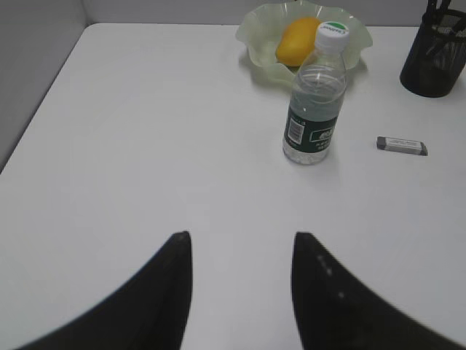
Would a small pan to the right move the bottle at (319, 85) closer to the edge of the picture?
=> no
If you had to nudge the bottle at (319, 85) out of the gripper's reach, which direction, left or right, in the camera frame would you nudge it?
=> right
